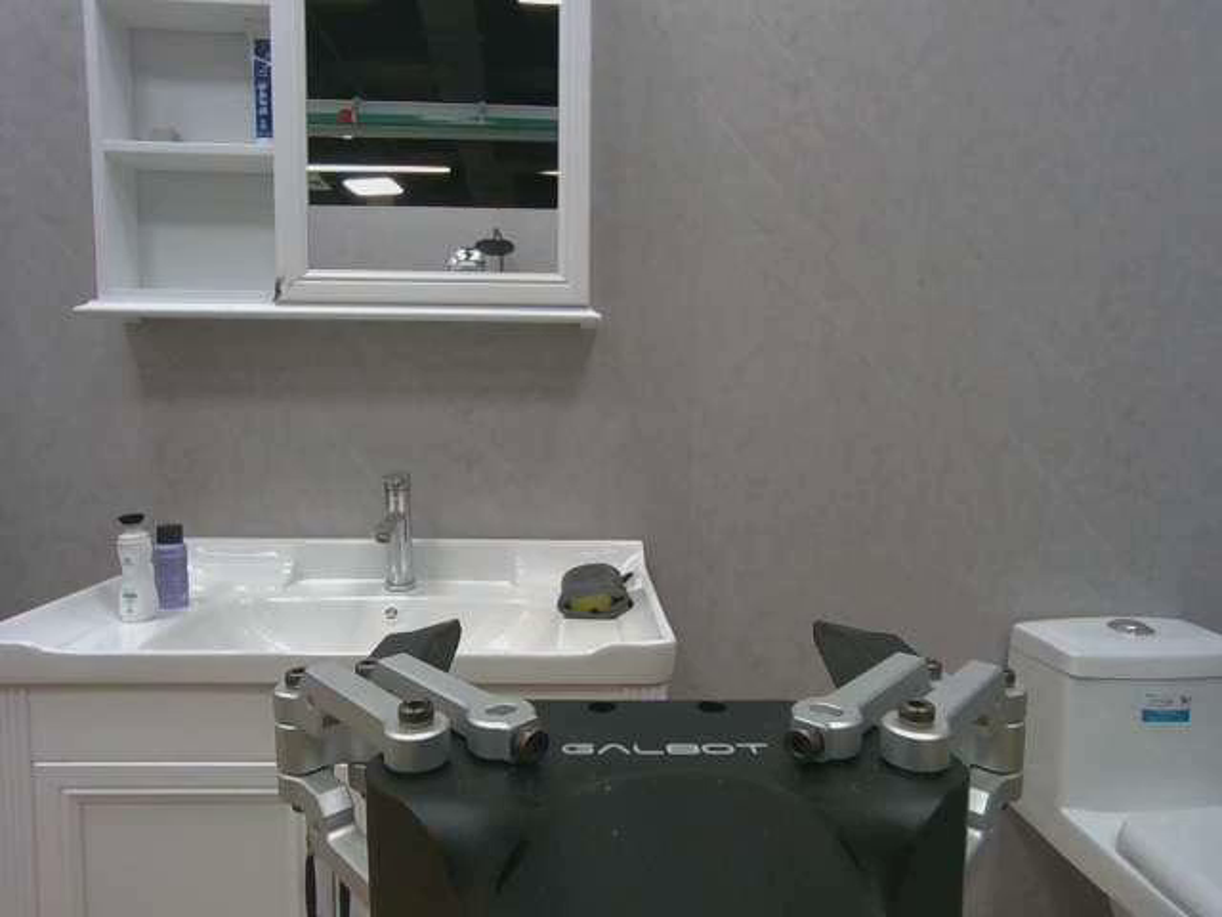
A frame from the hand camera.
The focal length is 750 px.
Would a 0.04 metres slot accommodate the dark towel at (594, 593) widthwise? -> No
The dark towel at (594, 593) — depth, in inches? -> The camera is 42.0 inches from the dark towel at (594, 593).
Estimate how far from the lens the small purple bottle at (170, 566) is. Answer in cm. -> About 106.0 centimetres.
